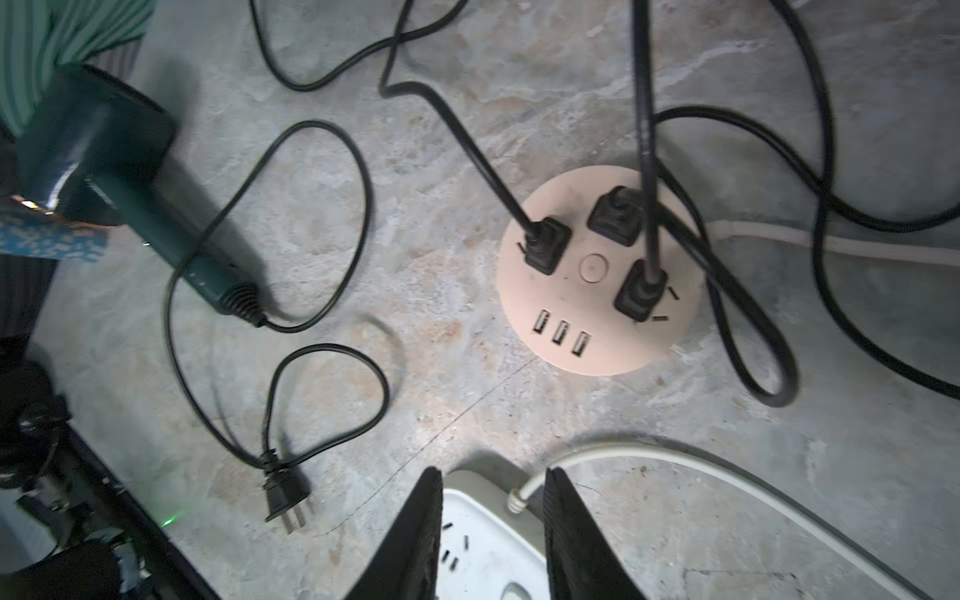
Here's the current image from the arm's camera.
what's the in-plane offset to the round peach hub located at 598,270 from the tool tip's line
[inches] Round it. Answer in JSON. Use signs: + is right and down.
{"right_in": 2, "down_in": -1}
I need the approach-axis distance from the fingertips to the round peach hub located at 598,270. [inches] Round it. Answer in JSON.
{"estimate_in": 4}
